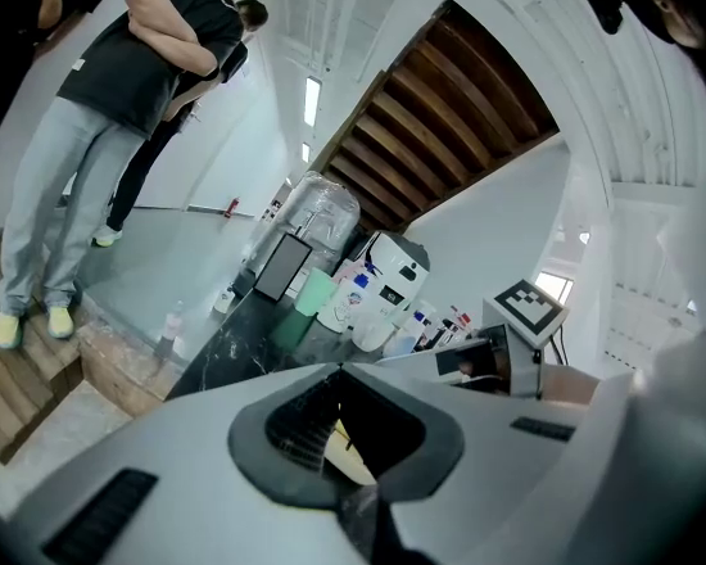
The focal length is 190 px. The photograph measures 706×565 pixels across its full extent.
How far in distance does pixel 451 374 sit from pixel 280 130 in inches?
154.05

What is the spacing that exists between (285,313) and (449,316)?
3.663ft

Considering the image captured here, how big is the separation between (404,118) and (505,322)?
1.89m

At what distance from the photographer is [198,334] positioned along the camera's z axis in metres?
0.75

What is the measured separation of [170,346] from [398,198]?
2.42m

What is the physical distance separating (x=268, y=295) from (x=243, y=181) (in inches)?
137.72

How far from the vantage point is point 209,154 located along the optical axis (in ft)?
5.39

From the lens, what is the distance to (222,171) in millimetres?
2116

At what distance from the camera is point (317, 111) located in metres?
2.33

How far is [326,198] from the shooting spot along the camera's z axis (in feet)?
4.21

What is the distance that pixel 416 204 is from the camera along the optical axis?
2069 mm

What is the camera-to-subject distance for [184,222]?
5.578ft

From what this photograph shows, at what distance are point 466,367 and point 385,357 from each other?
334mm

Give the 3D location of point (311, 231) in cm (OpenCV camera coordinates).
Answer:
(-28.5, -34.9, 128.1)

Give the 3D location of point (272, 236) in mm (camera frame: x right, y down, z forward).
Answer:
(-545, -311, 1231)

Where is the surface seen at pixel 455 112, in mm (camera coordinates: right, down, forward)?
(872, -1388, 1186)

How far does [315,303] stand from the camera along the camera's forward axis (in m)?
0.40

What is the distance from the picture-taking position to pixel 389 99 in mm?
1243

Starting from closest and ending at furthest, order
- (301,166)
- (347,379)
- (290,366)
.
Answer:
(347,379) → (290,366) → (301,166)

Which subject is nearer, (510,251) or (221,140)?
(510,251)

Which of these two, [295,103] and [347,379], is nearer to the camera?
[347,379]

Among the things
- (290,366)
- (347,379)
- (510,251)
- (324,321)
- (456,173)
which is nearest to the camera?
(347,379)
